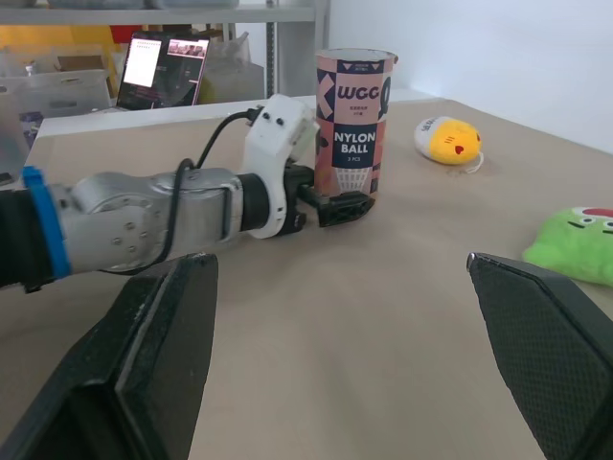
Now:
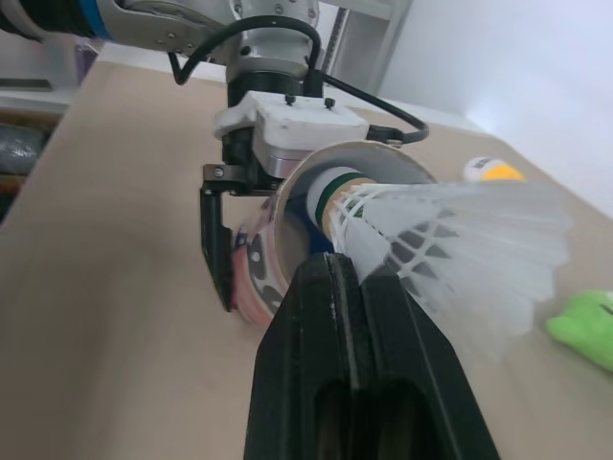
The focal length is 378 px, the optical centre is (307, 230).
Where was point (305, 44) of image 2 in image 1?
moved
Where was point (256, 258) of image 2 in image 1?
moved
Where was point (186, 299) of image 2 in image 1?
hidden
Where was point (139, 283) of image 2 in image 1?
hidden
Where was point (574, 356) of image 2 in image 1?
hidden
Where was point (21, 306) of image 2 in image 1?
out of view
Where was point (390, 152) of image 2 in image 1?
moved
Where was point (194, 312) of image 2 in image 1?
hidden
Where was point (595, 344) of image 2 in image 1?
[573, 261]
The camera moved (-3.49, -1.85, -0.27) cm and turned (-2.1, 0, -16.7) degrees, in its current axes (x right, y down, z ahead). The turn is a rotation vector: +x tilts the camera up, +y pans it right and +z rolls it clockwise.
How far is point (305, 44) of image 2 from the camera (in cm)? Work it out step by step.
In image 1: it moved, so can't triangulate
Depth ≈ 23.5 cm
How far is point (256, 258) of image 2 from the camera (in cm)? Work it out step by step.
In image 1: it moved, so can't triangulate
Depth ≈ 16.0 cm
